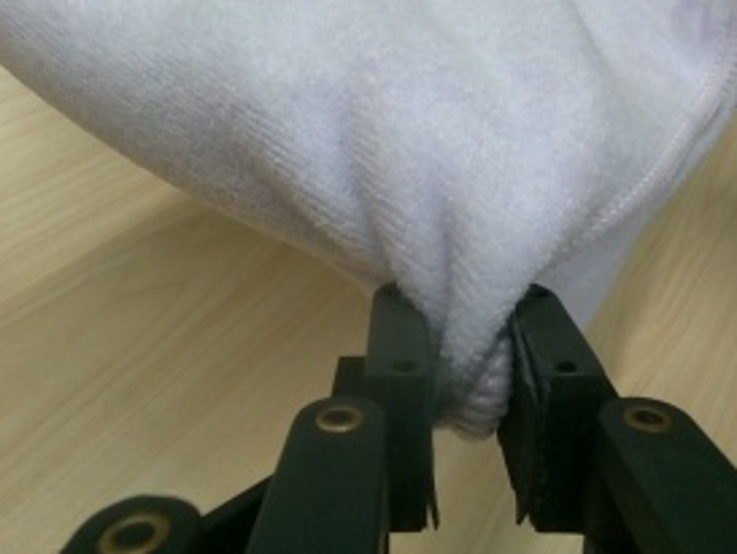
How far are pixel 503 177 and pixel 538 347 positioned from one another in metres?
0.03

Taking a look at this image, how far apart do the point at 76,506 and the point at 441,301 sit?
0.514 feet

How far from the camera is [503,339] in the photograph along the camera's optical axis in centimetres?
9.4

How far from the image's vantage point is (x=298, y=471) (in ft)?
0.20

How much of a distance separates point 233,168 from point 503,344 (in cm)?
5.8

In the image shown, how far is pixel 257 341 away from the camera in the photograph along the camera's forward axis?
237 mm

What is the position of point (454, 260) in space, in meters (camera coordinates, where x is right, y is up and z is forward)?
(0.014, 0.003, 0.093)

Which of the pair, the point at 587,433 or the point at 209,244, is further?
the point at 209,244

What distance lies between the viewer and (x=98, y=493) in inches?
7.62

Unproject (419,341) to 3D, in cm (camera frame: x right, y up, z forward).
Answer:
(0.8, -1.0, 8.6)

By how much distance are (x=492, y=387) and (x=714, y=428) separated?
0.22m

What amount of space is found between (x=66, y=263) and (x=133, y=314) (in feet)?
0.12

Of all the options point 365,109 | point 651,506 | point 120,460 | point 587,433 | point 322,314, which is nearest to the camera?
point 651,506

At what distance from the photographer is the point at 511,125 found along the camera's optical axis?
96 millimetres

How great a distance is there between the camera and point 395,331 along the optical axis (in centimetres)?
8.9

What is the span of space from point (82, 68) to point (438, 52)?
0.07m

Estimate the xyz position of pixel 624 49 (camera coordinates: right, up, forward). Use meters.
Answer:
(0.057, 0.051, 0.128)

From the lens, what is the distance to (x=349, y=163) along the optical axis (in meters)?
0.10

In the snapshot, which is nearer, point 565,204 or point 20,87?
point 565,204

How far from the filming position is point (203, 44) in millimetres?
105

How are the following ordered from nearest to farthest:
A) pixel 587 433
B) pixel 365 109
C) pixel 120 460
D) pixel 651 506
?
pixel 651 506, pixel 587 433, pixel 365 109, pixel 120 460

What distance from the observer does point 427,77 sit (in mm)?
98

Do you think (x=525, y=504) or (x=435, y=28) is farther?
(x=435, y=28)
